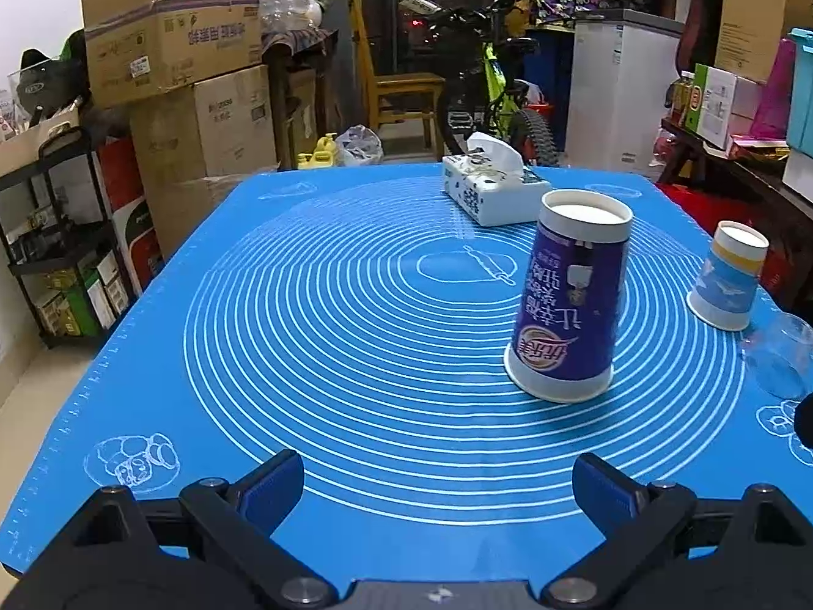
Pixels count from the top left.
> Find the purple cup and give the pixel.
572,303
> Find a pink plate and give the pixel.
I can't tell, because I don't see any pink plate.
